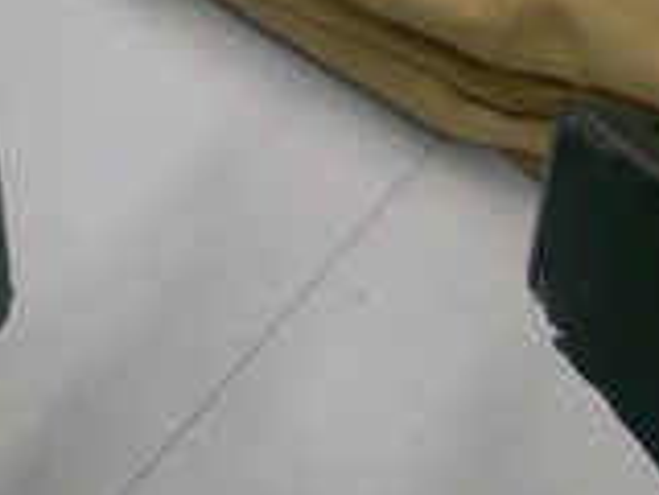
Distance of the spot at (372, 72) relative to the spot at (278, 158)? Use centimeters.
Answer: Close to 2.8 cm.
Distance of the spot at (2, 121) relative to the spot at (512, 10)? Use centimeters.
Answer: Close to 10.6 cm.
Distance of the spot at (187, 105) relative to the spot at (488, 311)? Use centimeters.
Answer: Close to 7.0 cm.
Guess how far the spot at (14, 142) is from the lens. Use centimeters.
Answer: Its depth is about 16.2 cm.
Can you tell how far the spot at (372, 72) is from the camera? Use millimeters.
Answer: Maybe 187 mm.
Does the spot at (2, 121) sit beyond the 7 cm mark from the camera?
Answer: yes
